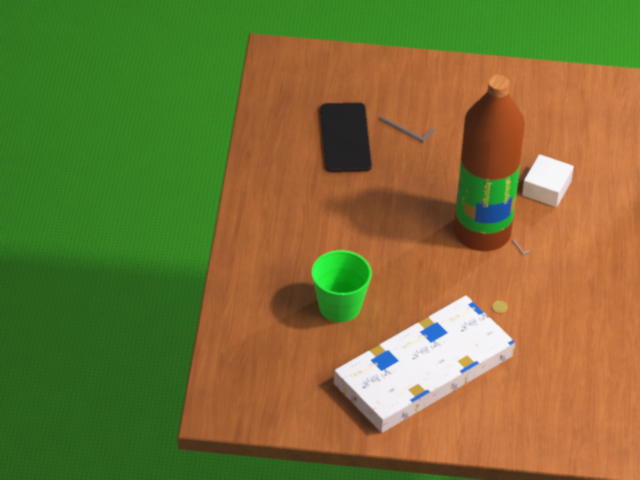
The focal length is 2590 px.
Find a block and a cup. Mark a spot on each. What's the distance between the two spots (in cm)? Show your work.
Block: at (547, 180), depth ~ 396.2 cm
Cup: at (341, 284), depth ~ 383.1 cm
Offset across the image ~ 35.3 cm
Depth offset = 396.2 - 383.1 = 13.1 cm
Total distance = sqrt(offset across the image**2 + depth offset**2) = sqrt(35.3**2 + 13.1**2) = 37.7 cm
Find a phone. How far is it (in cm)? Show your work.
Pixel: (345, 137)
Opposite edges: (323, 139), (368, 135)
Apparent span = sqrt((368 - 323)**2 + (139 - 135)**2) = 45 px
Actual span ~ 7.3 cm
Depth = focal length * actual span / apparent span = 2590 * 7.3 / 45 = 420.2 cm
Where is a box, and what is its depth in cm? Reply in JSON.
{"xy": [423, 363], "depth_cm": 371.2}
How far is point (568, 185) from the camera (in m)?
4.001
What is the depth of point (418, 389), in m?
3.679
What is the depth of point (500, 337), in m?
3.750
